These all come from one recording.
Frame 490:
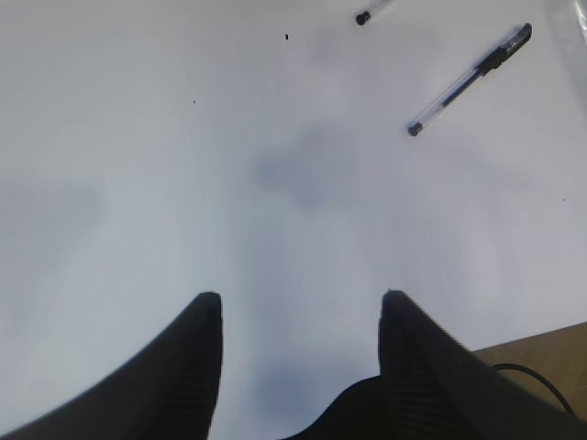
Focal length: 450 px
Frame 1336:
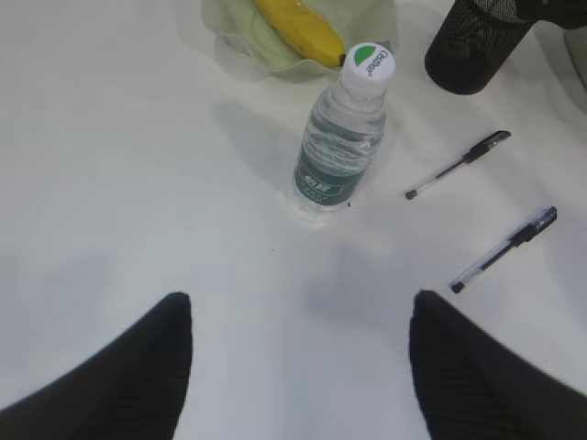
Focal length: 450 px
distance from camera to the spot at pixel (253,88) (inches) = 18.8
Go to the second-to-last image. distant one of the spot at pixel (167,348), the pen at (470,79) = pen at (470,79)
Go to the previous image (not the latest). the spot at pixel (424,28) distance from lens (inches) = 14.9
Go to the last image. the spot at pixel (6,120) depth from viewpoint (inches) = 16.5
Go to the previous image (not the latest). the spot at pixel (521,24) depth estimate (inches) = 15.8
